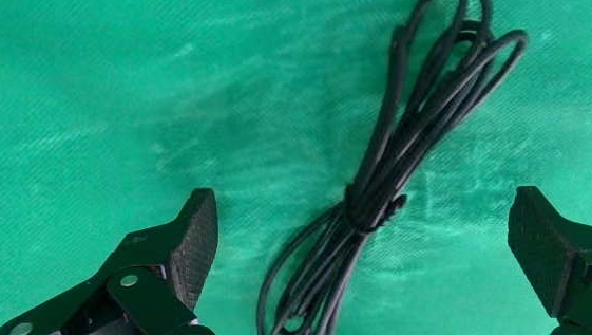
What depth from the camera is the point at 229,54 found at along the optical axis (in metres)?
0.145

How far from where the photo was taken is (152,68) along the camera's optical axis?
0.481ft

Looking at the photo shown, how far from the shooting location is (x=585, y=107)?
0.150 meters

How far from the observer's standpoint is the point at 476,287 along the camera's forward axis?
0.575 ft

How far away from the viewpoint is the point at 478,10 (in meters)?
0.139

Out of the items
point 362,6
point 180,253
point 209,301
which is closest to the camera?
point 180,253

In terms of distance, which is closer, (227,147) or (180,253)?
(180,253)

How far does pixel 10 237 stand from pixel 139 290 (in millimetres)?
93

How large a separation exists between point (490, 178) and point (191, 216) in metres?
0.103

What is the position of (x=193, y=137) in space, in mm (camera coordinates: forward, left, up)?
(154, 33, 10)

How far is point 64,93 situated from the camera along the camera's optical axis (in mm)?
149

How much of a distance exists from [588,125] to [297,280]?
4.63 inches

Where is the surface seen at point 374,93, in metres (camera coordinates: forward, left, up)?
(0.149, -0.026, 0.024)

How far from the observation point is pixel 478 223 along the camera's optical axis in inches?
6.51

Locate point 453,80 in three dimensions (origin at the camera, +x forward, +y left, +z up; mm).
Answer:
(139, -49, 27)

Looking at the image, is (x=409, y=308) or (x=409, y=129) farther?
(x=409, y=308)

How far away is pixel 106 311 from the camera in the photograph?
10.2 centimetres

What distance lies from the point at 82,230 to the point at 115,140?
3.6cm

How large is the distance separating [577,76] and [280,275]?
12.5cm

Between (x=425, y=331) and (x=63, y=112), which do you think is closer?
(x=63, y=112)

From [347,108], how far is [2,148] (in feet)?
0.366

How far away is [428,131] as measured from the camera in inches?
5.76

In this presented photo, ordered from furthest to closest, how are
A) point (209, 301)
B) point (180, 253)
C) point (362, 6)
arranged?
point (209, 301), point (362, 6), point (180, 253)
